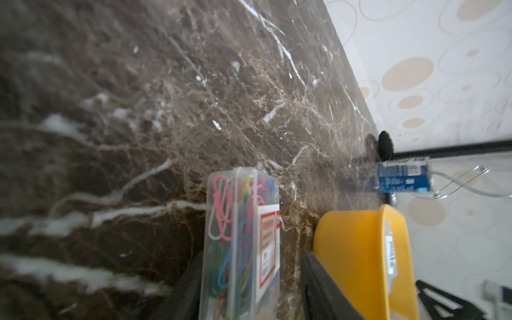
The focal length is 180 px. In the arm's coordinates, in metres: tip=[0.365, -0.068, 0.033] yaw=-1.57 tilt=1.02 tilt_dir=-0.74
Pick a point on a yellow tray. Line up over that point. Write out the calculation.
Yellow tray: at (351, 249)
Where the gripper would land: (254, 260)
Offset right in the picture ≈ 0.101 m
Offset up in the picture ≈ -0.009 m (as if seen from straight overhead; perspective puts the point's pixel above the landing spot)
Picture right, in the arm's axes = (cos(yaw), sin(yaw)) = (cos(-1.57), sin(-1.57)) = (0.001, -1.000)
Picture up, in the arm's axes = (-sin(yaw), cos(yaw)) = (1.000, 0.001)
Move = offset right · picture right + offset up · picture up = 0.101 · (0.001, -1.000) + (-0.009) · (1.000, 0.001) = (-0.009, -0.101) m
Goal = tip + move = (0.365, -0.068) + (-0.009, -0.101) = (0.356, -0.169) m
Length of the move = √((-0.009)² + (-0.101)²) = 0.101 m
Lined up to begin with (within 0.02 m)? 0.101 ≥ 0.02, so no
